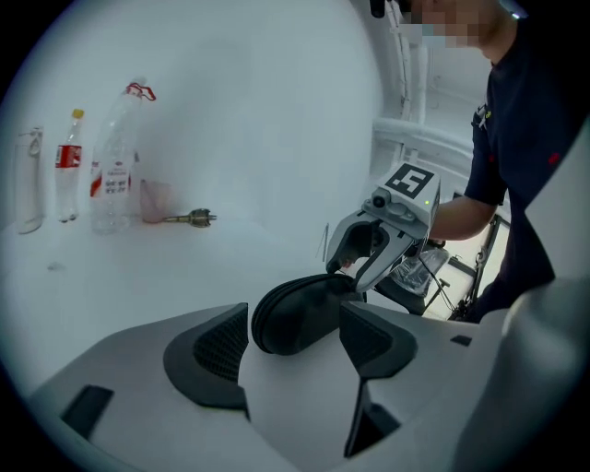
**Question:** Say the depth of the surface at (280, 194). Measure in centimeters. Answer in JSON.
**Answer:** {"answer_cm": 64.5}

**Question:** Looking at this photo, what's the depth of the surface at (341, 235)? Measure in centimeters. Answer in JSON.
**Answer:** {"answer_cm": 19.9}

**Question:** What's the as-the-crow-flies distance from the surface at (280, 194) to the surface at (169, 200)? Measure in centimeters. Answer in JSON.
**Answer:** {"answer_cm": 45.4}

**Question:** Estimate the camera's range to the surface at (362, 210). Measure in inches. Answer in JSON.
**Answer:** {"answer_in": 8.2}

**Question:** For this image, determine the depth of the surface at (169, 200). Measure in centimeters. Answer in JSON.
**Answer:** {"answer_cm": 29.5}

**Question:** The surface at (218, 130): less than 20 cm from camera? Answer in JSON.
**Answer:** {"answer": false}

